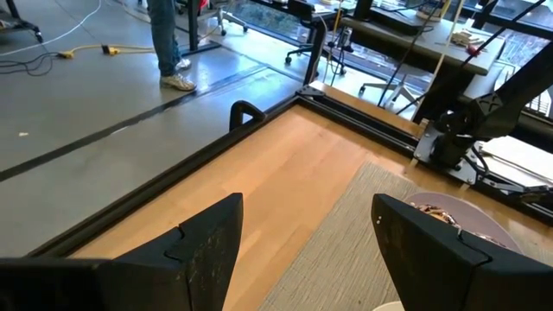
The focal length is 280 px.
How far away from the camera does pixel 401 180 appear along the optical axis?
566mm

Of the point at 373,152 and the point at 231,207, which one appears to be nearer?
the point at 231,207

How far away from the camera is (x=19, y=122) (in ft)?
5.958

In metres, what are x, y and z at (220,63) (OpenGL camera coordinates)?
(-0.638, 1.035, -3.047)

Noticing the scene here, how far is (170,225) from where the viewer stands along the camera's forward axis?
1.300ft

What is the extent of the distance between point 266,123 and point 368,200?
279 millimetres

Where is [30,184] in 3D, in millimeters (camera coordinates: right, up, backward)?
(-1327, -140, -1476)

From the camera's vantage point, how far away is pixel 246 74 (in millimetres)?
2949

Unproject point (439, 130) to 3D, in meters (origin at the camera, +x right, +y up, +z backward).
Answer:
(0.400, 0.071, -0.695)

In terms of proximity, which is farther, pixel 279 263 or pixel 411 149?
pixel 411 149

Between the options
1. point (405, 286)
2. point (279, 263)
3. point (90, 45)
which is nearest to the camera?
point (405, 286)

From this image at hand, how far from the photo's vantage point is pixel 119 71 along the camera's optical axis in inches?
99.81

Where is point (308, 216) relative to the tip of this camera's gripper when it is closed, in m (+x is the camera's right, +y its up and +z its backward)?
(0.038, -0.075, -0.345)

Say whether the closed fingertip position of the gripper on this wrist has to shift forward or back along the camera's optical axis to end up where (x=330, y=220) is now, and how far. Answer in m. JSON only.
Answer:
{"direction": "forward", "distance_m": 0.345}

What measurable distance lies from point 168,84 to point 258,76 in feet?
3.052

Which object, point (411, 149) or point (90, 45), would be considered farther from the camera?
point (90, 45)

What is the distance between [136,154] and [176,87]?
930 mm

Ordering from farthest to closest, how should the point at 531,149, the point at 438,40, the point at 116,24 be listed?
the point at 116,24
the point at 438,40
the point at 531,149

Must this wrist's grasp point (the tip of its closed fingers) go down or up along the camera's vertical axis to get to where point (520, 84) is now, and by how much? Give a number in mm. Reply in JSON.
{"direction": "up", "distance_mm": 142}

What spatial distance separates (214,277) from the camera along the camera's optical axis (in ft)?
0.256

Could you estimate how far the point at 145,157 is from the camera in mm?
1766

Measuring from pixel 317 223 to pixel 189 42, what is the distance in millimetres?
3225

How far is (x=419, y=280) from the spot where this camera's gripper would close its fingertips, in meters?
0.047

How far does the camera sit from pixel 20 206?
137.3cm

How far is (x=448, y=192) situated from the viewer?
1.829 ft

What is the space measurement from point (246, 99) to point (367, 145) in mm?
2033

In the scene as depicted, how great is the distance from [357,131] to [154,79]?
7.829ft
